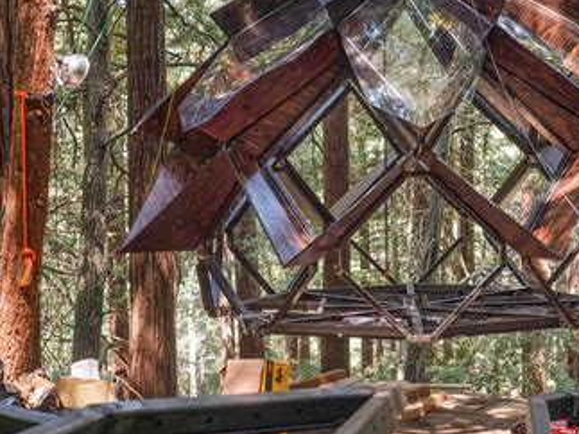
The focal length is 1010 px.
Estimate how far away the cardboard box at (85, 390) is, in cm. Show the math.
Edges: (57, 393), (114, 388)
Actual size ≈ 25.8 cm
Size in the image = √((114 - 57)² + (393 - 388)²) = 57 px
Depth = focal length × actual size / size in the image = 1010 × 25.8 / 57 = 457.2 cm
